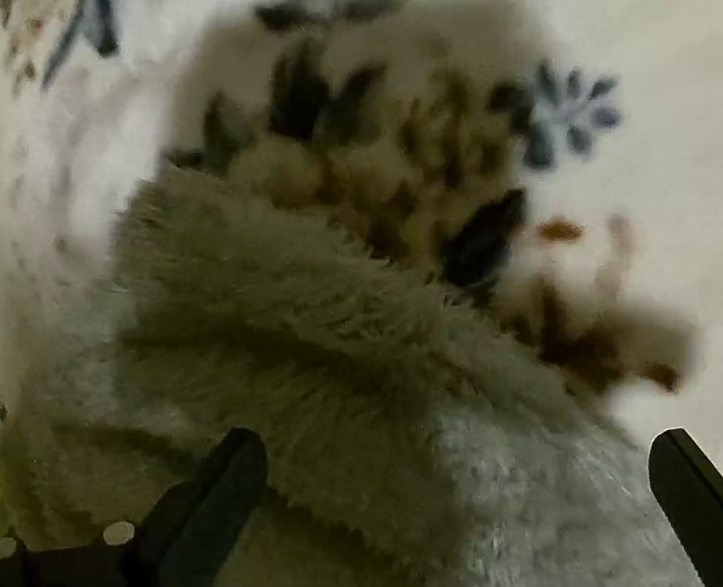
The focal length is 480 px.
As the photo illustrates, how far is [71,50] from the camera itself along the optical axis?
197 mm

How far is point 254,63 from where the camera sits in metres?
0.177

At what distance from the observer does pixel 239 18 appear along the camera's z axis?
0.576 feet

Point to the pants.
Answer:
(391,389)

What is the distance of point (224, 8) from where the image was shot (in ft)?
0.579
